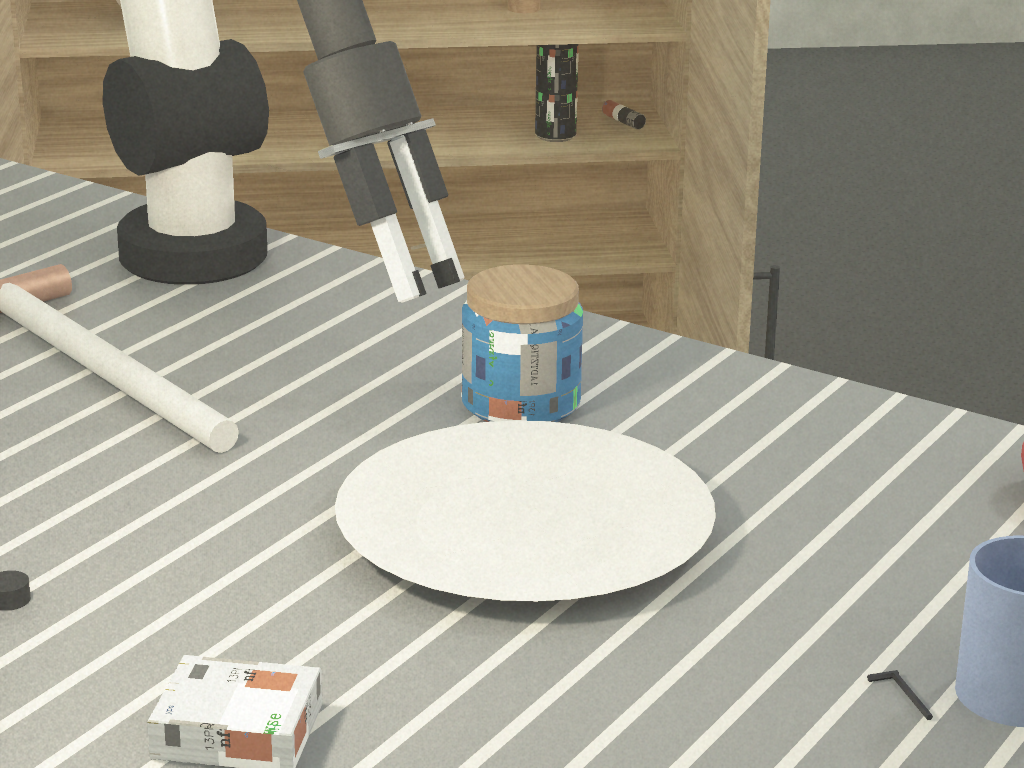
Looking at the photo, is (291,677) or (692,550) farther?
(692,550)

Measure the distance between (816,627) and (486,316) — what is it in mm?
363

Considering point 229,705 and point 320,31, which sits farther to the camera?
point 320,31

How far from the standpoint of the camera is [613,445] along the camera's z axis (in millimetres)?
1561

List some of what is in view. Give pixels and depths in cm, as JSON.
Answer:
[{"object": "jar", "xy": [522, 344], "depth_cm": 158.5}, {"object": "hex key", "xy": [903, 687], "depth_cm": 130.4}]

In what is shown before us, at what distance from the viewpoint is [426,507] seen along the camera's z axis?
149.9 centimetres

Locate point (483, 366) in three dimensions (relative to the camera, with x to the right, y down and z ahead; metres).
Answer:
(-0.021, -0.013, 1.604)

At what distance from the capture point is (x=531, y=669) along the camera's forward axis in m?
1.323

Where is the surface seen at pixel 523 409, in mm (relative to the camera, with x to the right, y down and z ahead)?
(8, 19, 1607)

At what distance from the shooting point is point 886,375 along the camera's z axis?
328.9 centimetres

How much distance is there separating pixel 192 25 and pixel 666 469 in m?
0.587

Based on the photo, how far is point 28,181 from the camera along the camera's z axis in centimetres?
208.7

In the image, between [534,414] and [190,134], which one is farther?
[190,134]

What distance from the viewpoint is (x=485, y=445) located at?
61.64 inches

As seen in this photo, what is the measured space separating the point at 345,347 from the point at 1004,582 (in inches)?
24.72

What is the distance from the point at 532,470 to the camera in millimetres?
1549

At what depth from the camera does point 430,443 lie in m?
1.560

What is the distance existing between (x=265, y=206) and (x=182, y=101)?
115.3cm
